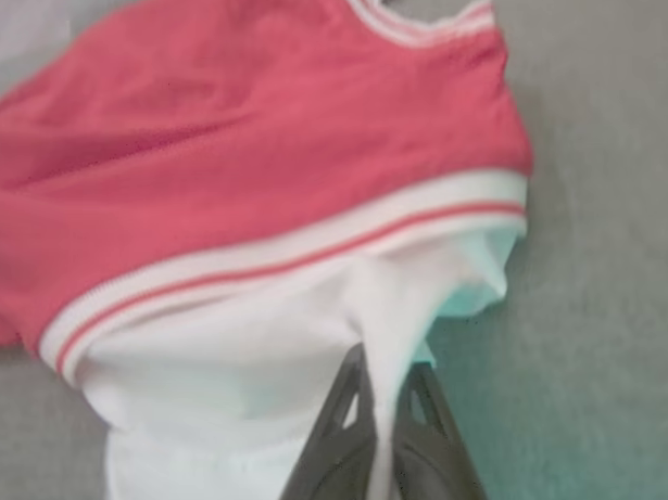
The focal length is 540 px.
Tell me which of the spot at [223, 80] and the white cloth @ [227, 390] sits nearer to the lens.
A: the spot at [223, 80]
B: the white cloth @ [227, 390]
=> B
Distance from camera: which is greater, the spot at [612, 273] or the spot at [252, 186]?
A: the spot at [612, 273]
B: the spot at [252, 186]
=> B
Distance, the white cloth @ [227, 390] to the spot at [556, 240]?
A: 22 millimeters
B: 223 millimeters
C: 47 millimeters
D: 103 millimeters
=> D
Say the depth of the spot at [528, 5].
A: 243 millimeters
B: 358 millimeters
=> A
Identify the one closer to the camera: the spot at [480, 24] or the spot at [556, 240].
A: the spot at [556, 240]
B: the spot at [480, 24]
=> A
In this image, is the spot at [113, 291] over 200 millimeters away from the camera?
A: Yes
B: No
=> B
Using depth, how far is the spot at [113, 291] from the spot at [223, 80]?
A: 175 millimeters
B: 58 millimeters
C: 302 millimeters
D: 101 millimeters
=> D
